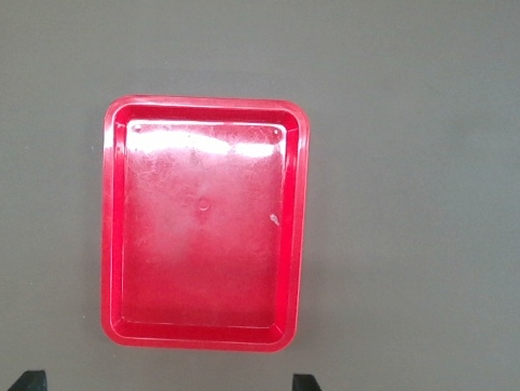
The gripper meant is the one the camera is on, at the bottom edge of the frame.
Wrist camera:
Input: Give the lateral move that would center the gripper on the plain red tray seen at column 204, row 174.
Output: The left/right displacement of the plain red tray seen at column 204, row 174 relative to the tool tip is 2 centimeters to the right.
Input: Quick one: in the hand's frame, is the plain red tray seen at column 204, row 174 up or down from the tool line, and how far?
Output: To line the gripper up with the plain red tray seen at column 204, row 174 in its own frame, it must move 9 centimeters up.
Input: Range to the plain red tray seen at column 204, row 174?
Output: In this image, the depth of the plain red tray seen at column 204, row 174 is roughly 57 centimeters.
